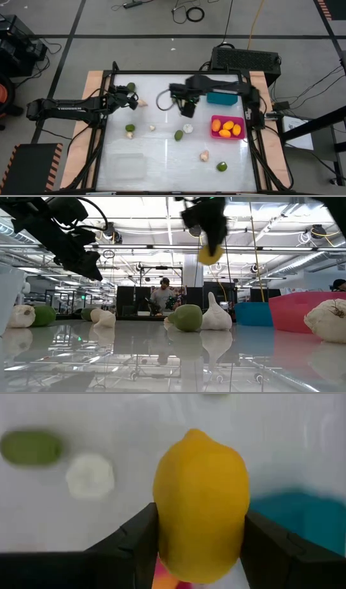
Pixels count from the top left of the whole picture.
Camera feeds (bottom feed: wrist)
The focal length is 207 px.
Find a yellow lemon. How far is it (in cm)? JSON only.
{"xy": [202, 506], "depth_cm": 8.2}
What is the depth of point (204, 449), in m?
0.09
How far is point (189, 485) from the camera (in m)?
0.08
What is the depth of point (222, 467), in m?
0.08
